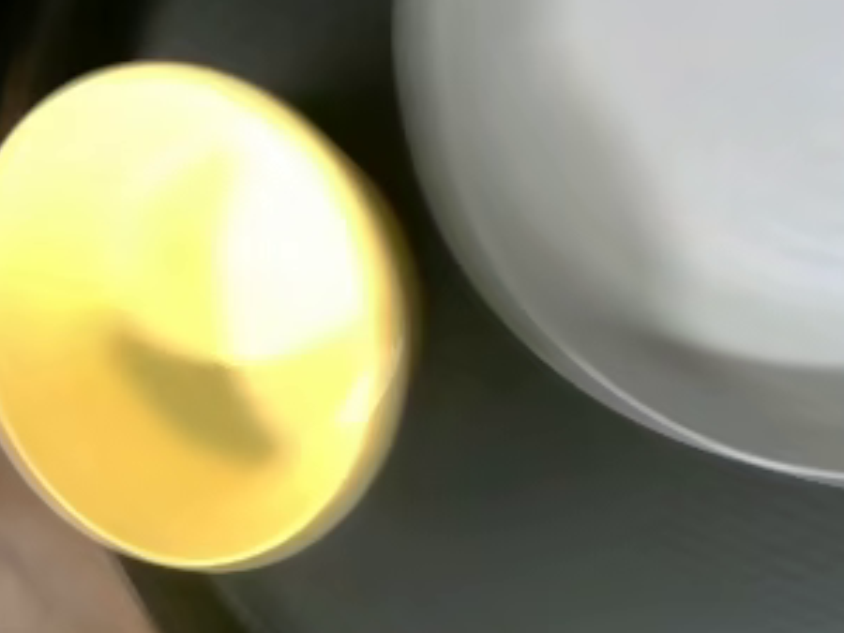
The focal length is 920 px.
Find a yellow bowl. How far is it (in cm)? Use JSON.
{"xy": [184, 293], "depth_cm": 26.8}
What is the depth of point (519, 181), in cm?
21.5
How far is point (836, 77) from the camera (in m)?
0.187
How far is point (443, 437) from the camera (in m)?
0.246
